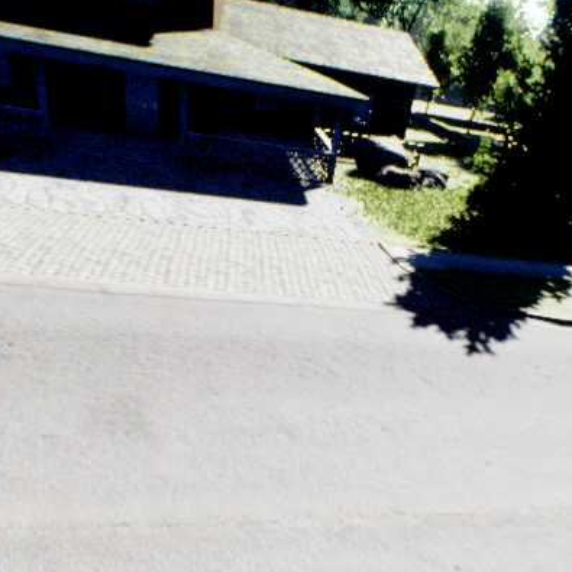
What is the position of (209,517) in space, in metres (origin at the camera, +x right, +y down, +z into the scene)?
(-0.73, 2.24, 4.42)

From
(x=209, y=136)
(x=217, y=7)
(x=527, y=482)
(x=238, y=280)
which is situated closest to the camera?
(x=527, y=482)

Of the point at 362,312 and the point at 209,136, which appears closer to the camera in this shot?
the point at 362,312

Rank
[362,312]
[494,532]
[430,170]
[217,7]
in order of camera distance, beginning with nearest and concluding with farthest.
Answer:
1. [494,532]
2. [362,312]
3. [430,170]
4. [217,7]

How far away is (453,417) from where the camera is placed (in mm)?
6055

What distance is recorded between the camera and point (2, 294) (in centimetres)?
762

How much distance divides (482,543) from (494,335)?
4666 mm

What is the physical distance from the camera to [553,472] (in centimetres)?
530

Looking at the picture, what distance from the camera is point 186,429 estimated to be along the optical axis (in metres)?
5.43

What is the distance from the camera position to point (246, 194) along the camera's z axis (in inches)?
562

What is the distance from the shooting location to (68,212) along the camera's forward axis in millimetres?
11103

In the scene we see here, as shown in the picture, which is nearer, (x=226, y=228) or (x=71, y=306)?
(x=71, y=306)

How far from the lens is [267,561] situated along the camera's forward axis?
4062 millimetres

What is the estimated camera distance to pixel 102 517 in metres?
4.35

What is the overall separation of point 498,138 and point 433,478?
4266 centimetres

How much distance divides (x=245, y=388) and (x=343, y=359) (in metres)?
1.67

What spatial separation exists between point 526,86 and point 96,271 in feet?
85.1

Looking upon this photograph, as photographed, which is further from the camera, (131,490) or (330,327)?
(330,327)

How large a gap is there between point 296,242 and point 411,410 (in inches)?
235

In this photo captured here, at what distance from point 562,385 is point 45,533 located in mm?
7208

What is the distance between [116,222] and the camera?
35.8 ft

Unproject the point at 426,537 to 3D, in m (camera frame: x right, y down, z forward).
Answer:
(1.42, 2.54, 4.37)

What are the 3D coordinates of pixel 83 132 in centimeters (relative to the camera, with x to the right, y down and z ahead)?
(-736, -558, 1850)
